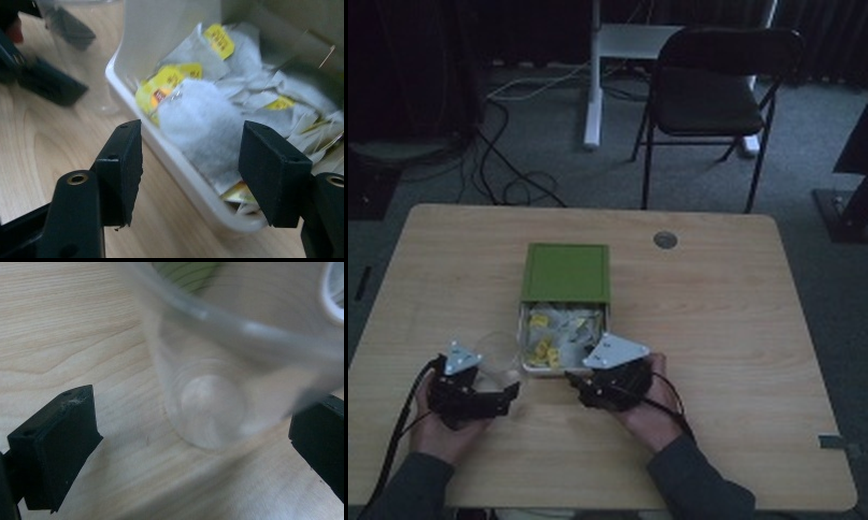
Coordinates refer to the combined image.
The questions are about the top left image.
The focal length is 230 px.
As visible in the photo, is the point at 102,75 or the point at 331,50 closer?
the point at 331,50

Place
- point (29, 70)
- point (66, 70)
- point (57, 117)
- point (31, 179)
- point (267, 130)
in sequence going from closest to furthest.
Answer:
point (267, 130) → point (29, 70) → point (31, 179) → point (57, 117) → point (66, 70)

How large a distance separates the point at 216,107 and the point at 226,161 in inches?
1.18

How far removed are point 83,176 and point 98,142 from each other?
127mm

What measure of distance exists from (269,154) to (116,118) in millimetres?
154

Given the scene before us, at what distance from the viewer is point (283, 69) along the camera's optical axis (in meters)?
0.18

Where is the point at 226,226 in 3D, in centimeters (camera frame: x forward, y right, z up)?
(11.5, 2.7, -4.8)

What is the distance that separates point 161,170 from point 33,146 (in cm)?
10.1

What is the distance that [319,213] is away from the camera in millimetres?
62

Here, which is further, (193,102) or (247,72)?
(247,72)

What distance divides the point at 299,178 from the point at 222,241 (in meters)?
0.11

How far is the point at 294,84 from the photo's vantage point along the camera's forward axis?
0.17m

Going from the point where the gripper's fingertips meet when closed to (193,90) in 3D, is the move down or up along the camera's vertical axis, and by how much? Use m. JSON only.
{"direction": "up", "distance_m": 0.028}

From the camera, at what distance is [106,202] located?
7.2 centimetres

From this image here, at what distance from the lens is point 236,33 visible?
0.615 ft

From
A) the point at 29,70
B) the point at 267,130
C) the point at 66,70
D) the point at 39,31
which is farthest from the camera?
the point at 39,31

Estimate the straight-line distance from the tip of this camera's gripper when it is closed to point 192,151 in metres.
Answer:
0.02

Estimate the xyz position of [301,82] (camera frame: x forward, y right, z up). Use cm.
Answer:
(16.8, 9.3, 3.3)

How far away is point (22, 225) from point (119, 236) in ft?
0.33

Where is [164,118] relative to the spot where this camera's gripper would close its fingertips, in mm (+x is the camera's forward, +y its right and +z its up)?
(20, -11, 12)

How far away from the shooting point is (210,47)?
0.17 meters

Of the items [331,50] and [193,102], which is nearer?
[193,102]

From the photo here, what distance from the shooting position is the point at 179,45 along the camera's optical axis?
0.18 m

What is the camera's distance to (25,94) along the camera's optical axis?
20.9cm

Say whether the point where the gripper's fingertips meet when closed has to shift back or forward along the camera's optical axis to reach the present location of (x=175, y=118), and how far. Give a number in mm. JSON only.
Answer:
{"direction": "forward", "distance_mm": 18}

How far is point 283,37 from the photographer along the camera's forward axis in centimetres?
19.7

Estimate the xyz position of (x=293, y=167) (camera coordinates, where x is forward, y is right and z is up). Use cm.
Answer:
(7.0, 3.7, -1.1)
